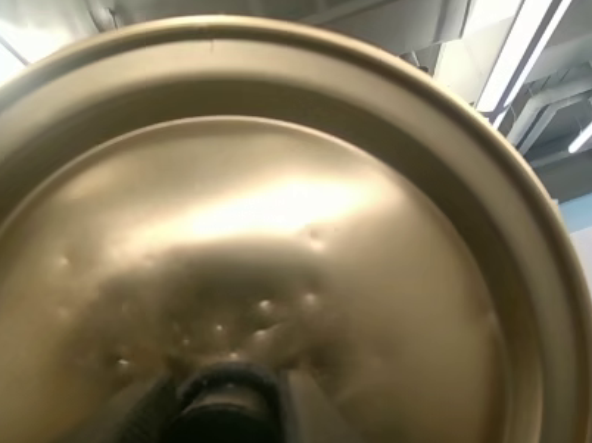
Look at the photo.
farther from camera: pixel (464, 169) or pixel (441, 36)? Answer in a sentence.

Pixel (441, 36) is the farther one.

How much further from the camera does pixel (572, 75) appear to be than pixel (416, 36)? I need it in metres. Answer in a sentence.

I'd say 1.15 m.

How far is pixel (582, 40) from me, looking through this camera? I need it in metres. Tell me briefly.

About 3.55 m.

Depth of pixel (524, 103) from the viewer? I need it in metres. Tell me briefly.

4.14 m.

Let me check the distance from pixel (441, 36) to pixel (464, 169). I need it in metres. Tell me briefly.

About 3.03 m apart.

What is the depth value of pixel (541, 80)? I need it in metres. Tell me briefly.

About 4.03 m.

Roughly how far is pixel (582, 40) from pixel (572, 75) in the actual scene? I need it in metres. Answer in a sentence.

My estimate is 0.54 m.

